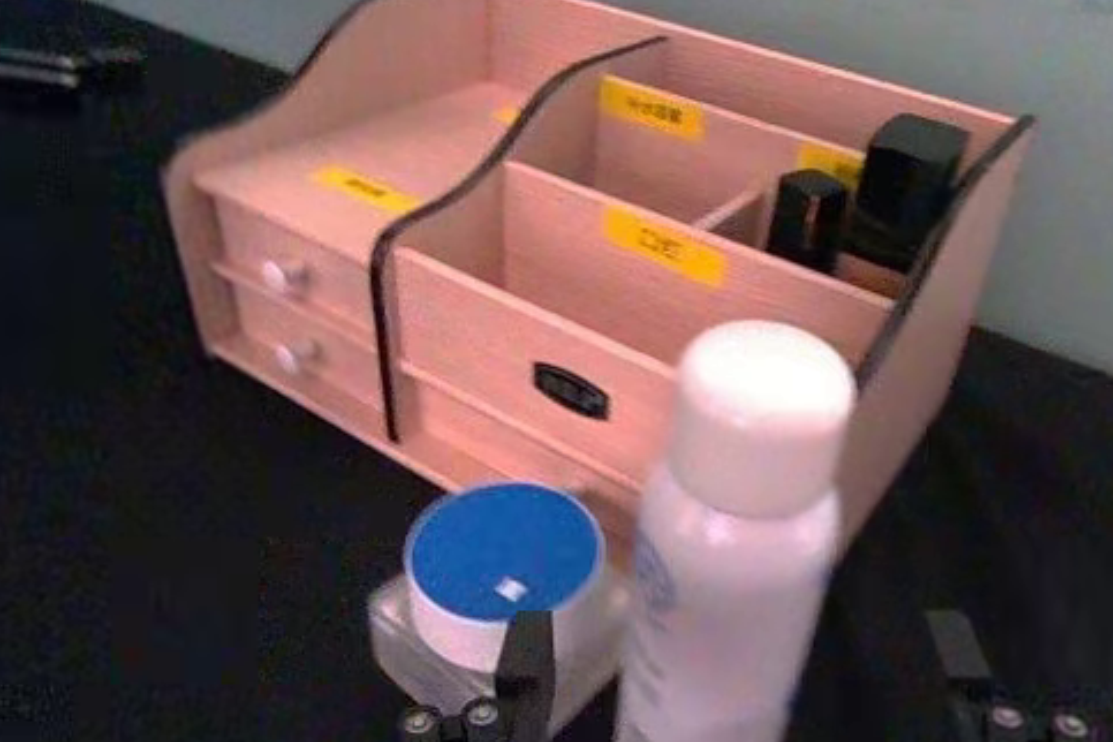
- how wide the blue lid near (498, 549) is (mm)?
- Best guess: 52 mm.
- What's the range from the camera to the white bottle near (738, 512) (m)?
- About 0.179 m.
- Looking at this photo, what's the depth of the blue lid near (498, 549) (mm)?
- 249 mm, roughly.
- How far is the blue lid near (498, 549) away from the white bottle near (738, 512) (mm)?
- About 96 mm.
